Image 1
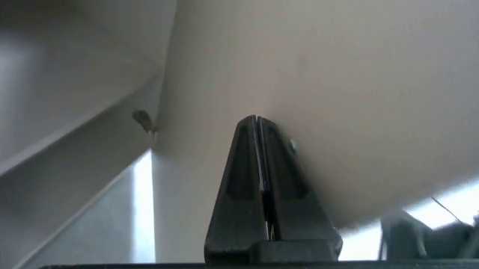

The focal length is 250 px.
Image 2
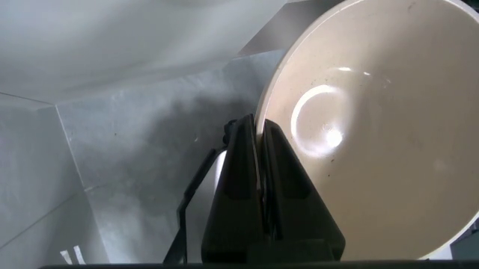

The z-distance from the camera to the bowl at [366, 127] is 173 millimeters.
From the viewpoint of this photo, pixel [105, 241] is 687 millimeters away.
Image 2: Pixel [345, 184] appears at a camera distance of 172 millimeters.
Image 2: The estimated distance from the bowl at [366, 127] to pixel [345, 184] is 44 millimeters.
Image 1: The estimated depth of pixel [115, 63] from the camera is 455 millimeters.
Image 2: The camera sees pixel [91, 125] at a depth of 634 millimeters.
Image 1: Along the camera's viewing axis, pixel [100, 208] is 649 millimeters out.
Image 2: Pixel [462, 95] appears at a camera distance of 139 millimeters.
